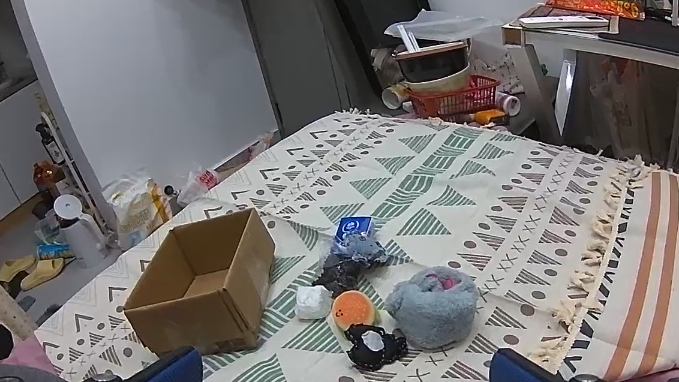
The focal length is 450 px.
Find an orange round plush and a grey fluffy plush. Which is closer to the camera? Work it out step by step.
Orange round plush: at (353, 308), depth ~ 52.2 cm
Grey fluffy plush: at (436, 316), depth ~ 45.3 cm
Compare the depths: 45.3 < 52.2
Closer to the camera: grey fluffy plush
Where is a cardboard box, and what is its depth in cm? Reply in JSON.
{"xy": [186, 300], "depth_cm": 49.6}
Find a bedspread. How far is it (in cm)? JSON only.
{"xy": [589, 256], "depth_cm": 53.1}
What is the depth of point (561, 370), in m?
0.395
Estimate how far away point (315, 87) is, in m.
1.836
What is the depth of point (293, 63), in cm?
183.6
